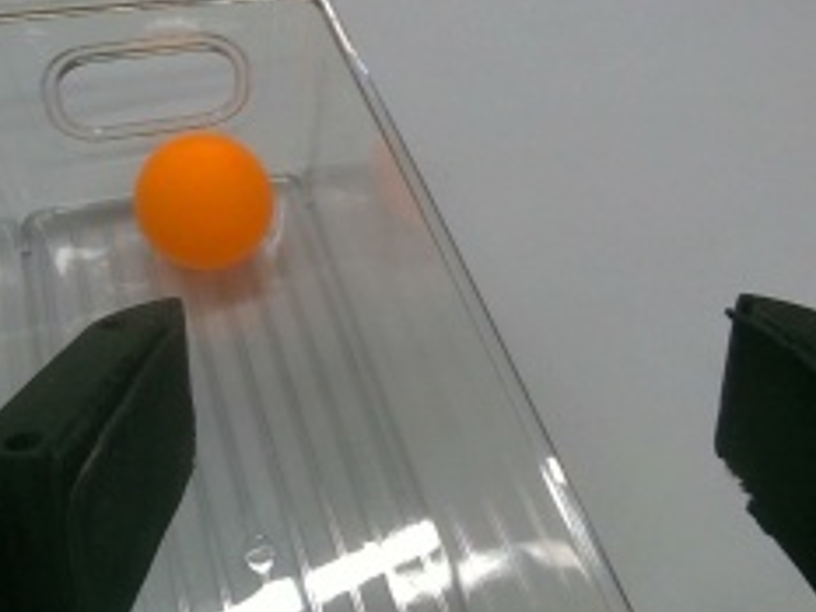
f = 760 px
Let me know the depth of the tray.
About 20 cm

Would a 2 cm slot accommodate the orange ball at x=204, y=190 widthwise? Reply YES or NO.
NO

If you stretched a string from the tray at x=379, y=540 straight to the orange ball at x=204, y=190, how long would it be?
About 11 cm

